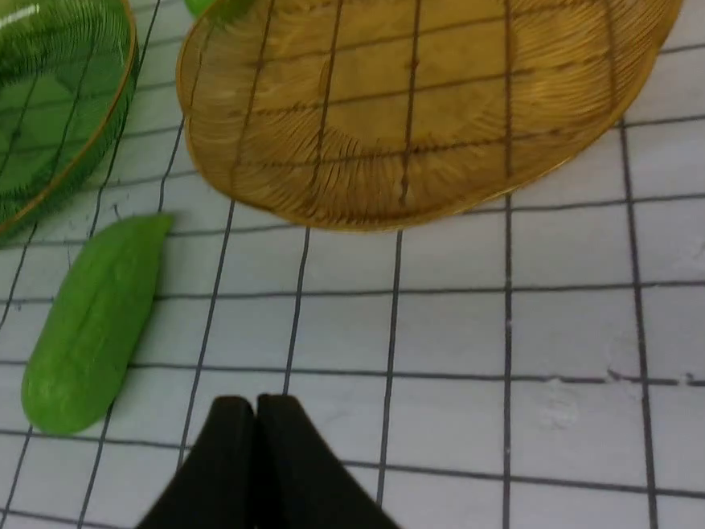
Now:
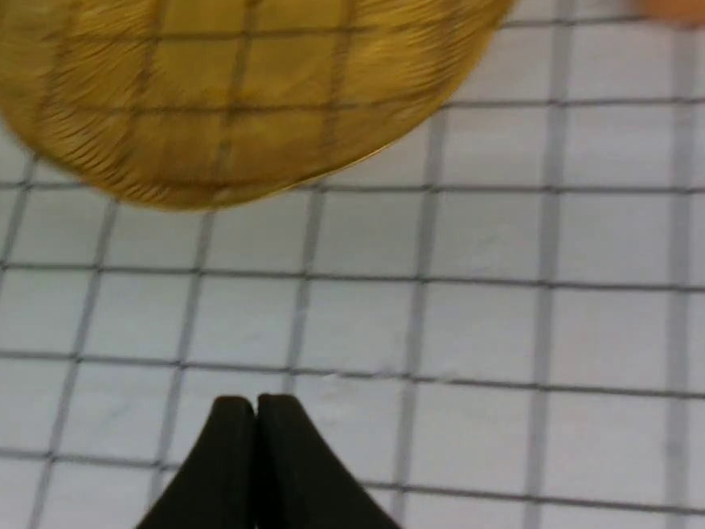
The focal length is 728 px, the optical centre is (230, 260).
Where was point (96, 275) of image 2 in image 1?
[298, 299]
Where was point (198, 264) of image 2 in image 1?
[396, 284]
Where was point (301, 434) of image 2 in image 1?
on the gripper
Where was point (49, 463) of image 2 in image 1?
hidden
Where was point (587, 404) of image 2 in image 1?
out of view
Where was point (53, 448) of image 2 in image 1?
hidden
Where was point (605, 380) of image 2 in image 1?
out of view
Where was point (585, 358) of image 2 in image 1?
out of view
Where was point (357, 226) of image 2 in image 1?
[559, 235]
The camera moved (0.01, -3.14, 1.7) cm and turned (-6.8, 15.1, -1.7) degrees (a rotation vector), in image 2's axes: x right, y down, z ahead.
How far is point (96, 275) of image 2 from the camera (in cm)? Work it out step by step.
Match in image 1: (298, 299)
Lens distortion: small
With the camera's turn undone = (298, 299) rotated by (6.8, -15.1, 1.7) degrees = (105, 211)
Parallax in y = 211 - 275 = -64 px
Pixels from centre = 211 - 260 = -49 px
Depth = (focal length × move down - pixels from centre × move ahead) / parallax = (728 × (-3.14) - (-49) × 1.7) / (-64) = (-2285.92 - (-83.3)) / (-64) = -2202.62 / (-64) = 34.4 cm
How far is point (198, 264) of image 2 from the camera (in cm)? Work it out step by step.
Match in image 1: (396, 284)
Lens distortion: small
With the camera's turn undone = (396, 284) rotated by (6.8, -15.1, 1.7) degrees = (202, 199)
Parallax in y = 199 - 264 = -65 px
Pixels from centre = 199 - 260 = -61 px
Depth = (focal length × move down - pixels from centre × move ahead) / parallax = (728 × (-3.14) - (-61) × 1.7) / (-65) = (-2285.92 - (-103.7)) / (-65) = -2182.22 / (-65) = 33.6 cm
